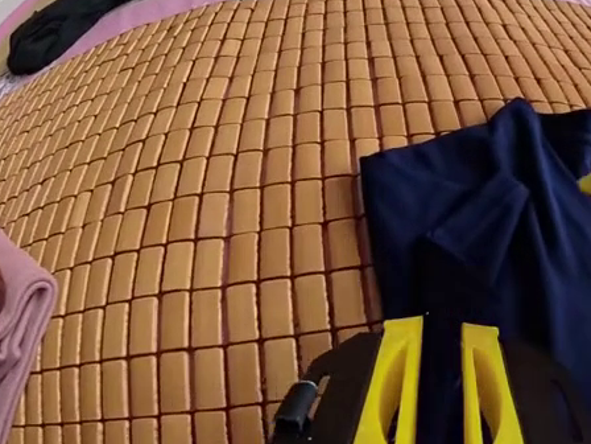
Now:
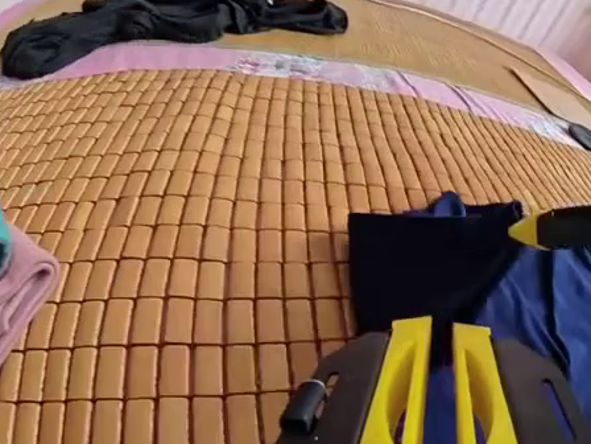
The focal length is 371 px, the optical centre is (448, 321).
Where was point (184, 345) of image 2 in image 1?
[182, 351]
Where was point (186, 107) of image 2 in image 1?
[187, 53]
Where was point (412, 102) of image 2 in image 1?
out of view
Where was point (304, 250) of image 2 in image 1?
[319, 205]
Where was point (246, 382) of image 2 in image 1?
[250, 390]
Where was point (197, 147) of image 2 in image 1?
[196, 96]
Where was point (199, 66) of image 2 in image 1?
[205, 3]
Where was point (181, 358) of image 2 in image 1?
[180, 367]
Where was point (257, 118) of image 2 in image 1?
[269, 44]
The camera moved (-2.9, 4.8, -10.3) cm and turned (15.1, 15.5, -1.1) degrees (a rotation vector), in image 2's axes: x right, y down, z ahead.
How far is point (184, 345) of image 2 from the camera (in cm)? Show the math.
In image 1: (182, 351)
Lens distortion: too large to triangulate
Depth by eye ≈ 25.9 cm
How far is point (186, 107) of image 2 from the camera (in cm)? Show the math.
In image 1: (187, 53)
Lens distortion: too large to triangulate
Depth by eye ≈ 40.0 cm
